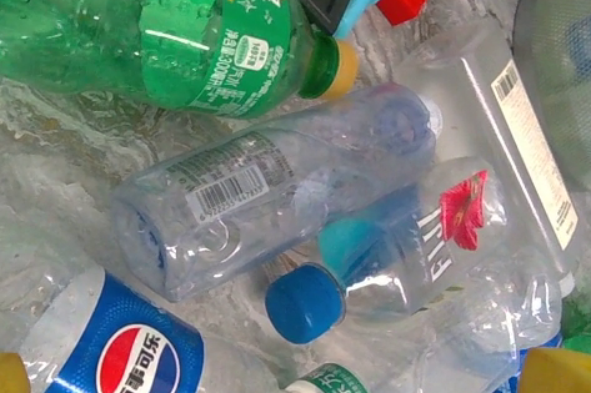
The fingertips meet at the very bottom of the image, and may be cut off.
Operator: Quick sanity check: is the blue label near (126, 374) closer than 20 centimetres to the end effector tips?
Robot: yes
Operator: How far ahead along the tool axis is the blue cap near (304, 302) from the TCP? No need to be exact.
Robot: About 10 centimetres along the axis.
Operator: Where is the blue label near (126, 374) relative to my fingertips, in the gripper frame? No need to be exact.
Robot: Move 4 centimetres left, 4 centimetres down and 3 centimetres forward.
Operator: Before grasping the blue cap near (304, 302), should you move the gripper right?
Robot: yes
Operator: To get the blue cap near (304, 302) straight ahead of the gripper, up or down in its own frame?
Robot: In the tool frame, pointing straight at the blue cap near (304, 302) requires the gripper to move down.
